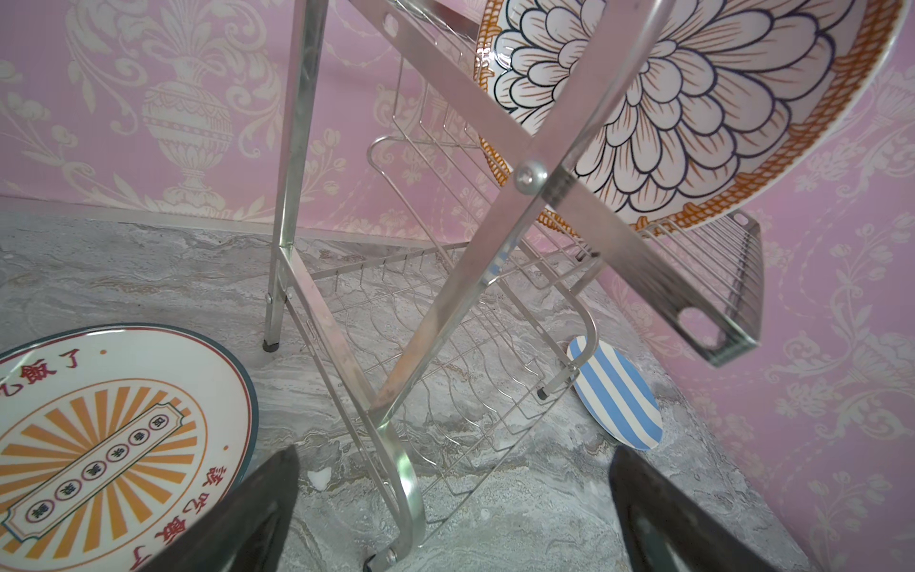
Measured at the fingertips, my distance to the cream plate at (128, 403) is three hundred twenty-seven millimetres.
